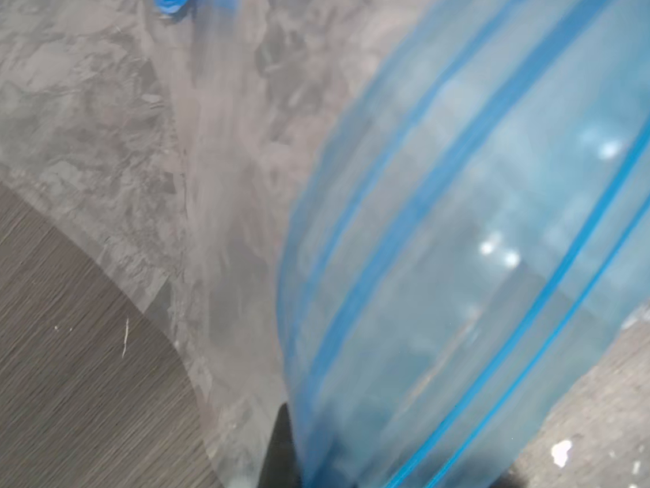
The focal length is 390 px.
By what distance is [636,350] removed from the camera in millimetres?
183

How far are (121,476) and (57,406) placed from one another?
0.201 feet

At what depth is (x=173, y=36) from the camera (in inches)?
8.49

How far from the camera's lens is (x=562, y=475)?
19.0 centimetres

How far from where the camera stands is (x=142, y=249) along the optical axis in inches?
9.12

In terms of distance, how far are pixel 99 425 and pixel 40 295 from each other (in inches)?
3.56

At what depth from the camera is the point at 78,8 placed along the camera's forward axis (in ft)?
0.77

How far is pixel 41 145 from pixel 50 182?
0.99 inches

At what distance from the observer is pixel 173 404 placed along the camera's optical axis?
232 mm

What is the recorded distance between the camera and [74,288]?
0.25 meters

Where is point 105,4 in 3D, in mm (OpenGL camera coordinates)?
(-142, 145, -228)

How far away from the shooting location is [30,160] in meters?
0.25

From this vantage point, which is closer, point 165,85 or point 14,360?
point 165,85

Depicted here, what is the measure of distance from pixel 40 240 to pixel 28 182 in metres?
0.04

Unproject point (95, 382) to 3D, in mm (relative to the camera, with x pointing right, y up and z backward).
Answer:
(-146, -81, -243)

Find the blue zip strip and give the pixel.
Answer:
[475,133]

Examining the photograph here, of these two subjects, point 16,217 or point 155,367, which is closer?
point 155,367

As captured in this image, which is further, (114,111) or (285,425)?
(114,111)
